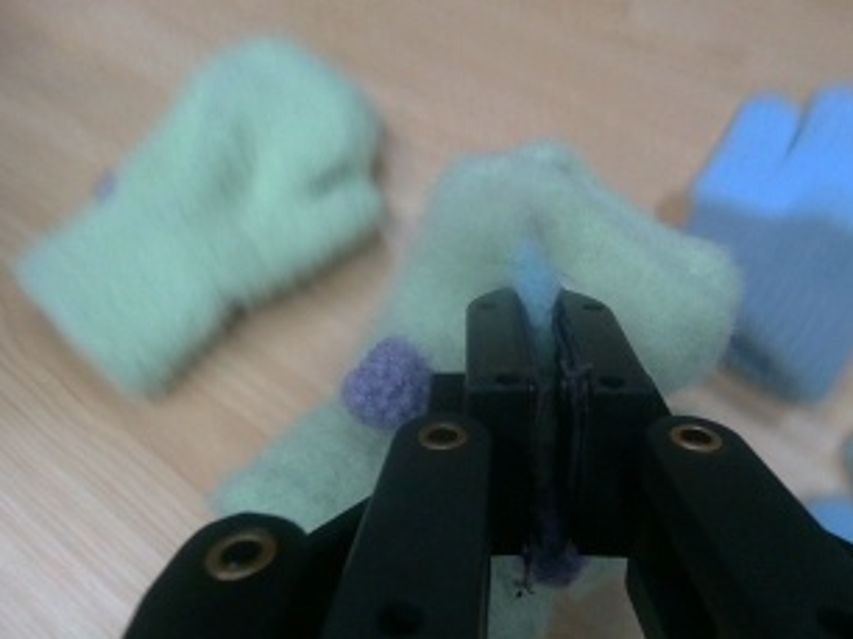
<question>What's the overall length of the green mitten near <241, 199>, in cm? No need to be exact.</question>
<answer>~11cm</answer>
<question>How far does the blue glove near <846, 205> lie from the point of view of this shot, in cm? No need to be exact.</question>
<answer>~19cm</answer>
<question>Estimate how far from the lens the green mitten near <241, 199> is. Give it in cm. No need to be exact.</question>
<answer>~17cm</answer>
